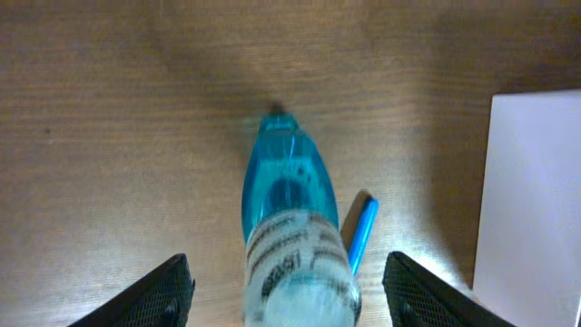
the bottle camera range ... 0.07 m
